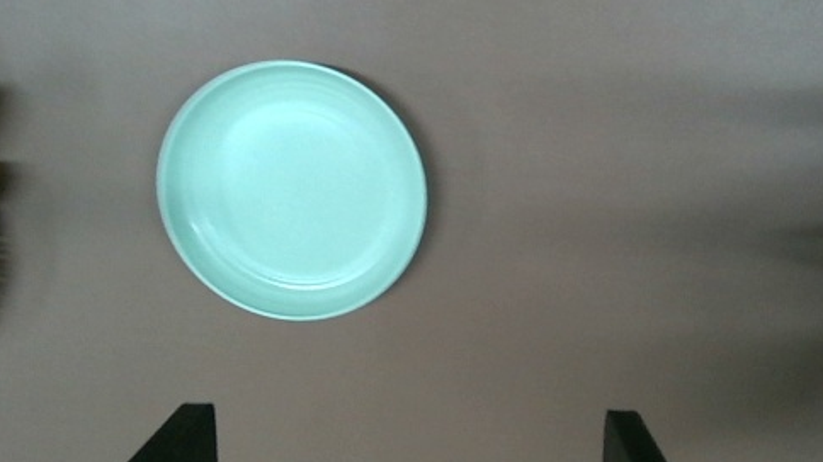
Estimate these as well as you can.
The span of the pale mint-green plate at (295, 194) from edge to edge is 19.9 cm.
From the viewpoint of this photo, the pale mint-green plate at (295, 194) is 51.1 cm away.
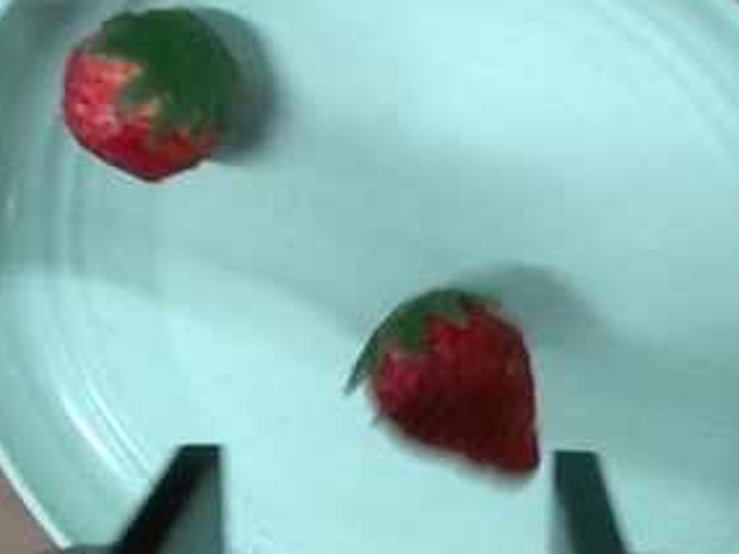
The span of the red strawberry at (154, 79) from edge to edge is 2.9 cm.
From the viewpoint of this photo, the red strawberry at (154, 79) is 18.0 cm away.
